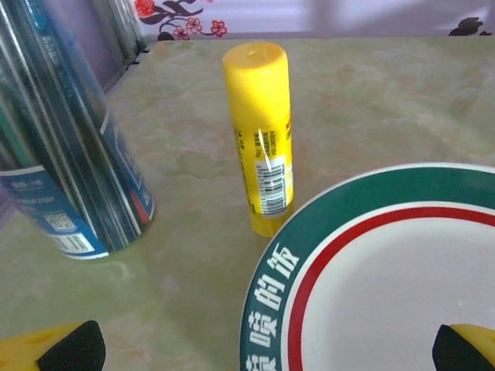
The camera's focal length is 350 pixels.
To bring the yellow glue stick located at [262, 141] to the shiny blue-labelled can located at [54, 132], is the motion to the right or to the left in the image?
=> left
Would a 0.037m advance of the gripper push its fingertips past the spot where they're even with the yellow glue stick located at [262, 141]? Yes or no?
=> No
